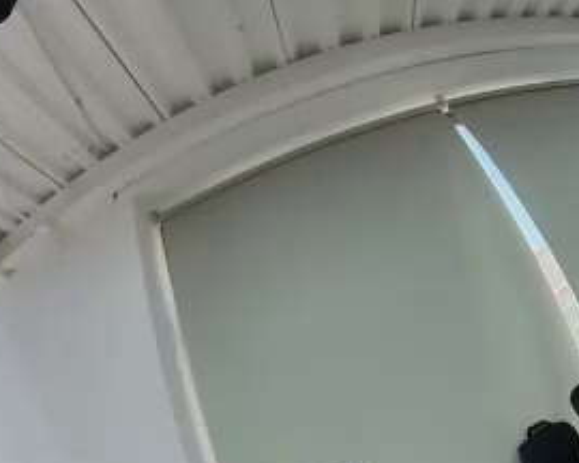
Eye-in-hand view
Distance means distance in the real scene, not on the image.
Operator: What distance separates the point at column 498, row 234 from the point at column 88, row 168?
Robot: Approximately 239.1 cm.
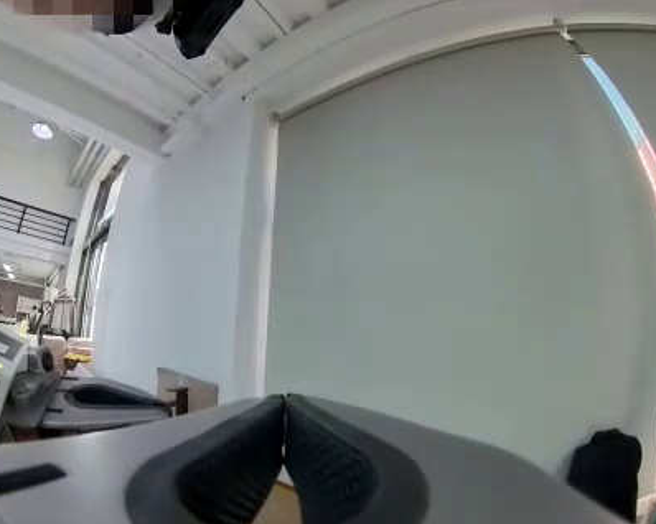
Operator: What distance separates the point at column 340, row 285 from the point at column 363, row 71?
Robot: Approximately 128.4 cm.
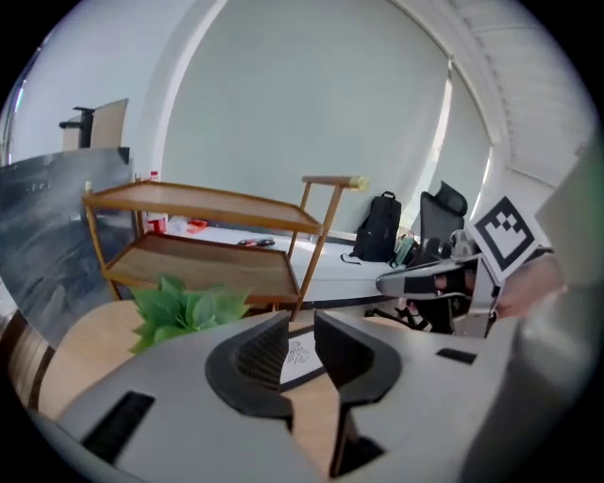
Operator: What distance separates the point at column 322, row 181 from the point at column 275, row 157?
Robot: Approximately 39.6 cm.
